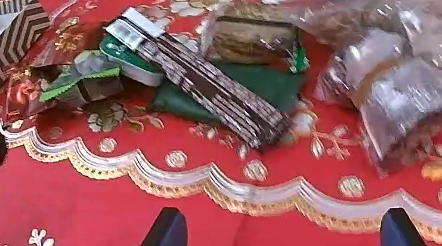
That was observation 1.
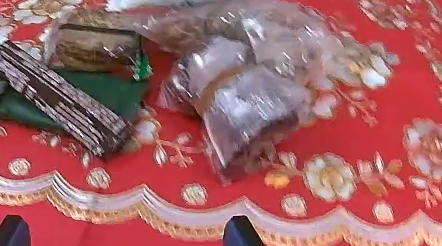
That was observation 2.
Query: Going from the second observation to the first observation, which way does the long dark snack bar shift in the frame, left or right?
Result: right
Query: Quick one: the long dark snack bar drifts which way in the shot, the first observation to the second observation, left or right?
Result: left
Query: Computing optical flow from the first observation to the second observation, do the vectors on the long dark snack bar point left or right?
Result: left
